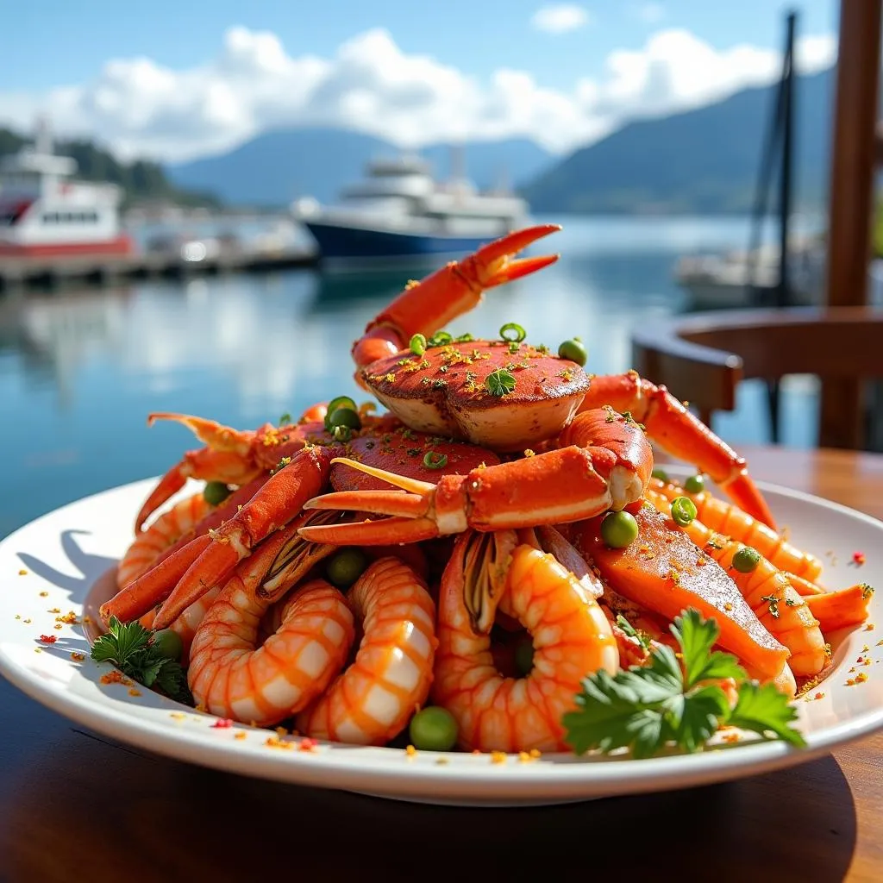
**Question:** For the log: distance between the shrimp at (553, 657) and the orange crab shell at (472, 400)? Report lengths in centimeters.
**Answer:** The 3D distance between the shrimp at (553, 657) and the orange crab shell at (472, 400) comes to 10.7cm.

**Question:** Does a 10cm opening suffice to grasp the shrimp at (553, 657) across its width?
**Answer:** yes

**Question:** What's the depth to the shrimp at (553, 657)? Report lengths in centimeters.
**Answer:** The shrimp at (553, 657) has a depth from the camera of 46.2cm.

**Question:** How far into the scene is the orange crab shell at (472, 400), counting from the camera? Report lengths in centimeters.
**Answer:** The distance between the camera and the orange crab shell at (472, 400) comes out to 51.9cm.

**Question:** How long is the orange crab shell at (472, 400) physically? Report lengths in centimeters.
**Answer:** The longest visible dimension of the orange crab shell at (472, 400) is 8.5cm.

